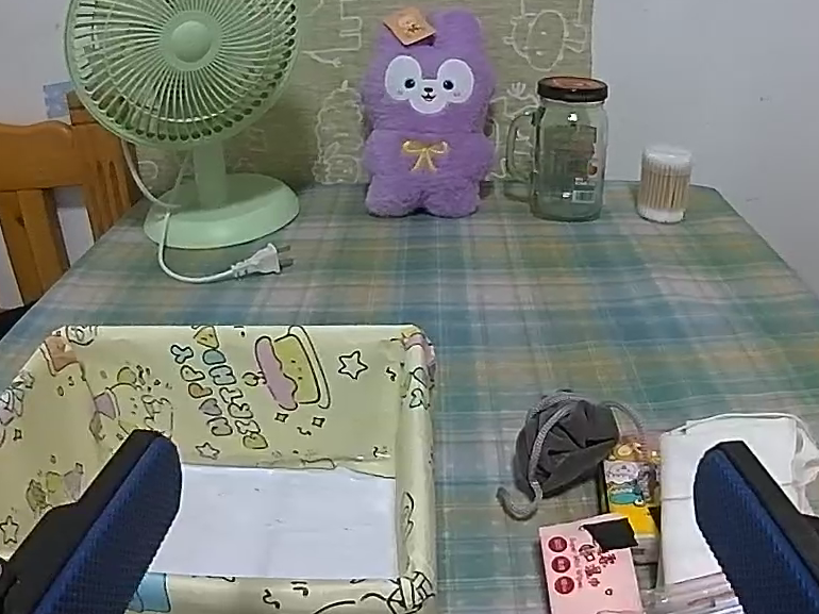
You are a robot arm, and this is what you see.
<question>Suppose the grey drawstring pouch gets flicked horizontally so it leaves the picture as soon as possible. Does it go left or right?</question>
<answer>right</answer>
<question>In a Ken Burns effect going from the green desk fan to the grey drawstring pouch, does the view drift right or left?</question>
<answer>right</answer>
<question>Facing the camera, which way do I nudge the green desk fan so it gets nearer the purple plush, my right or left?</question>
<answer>left</answer>
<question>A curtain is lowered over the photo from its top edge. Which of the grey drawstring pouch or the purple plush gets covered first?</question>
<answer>the purple plush</answer>
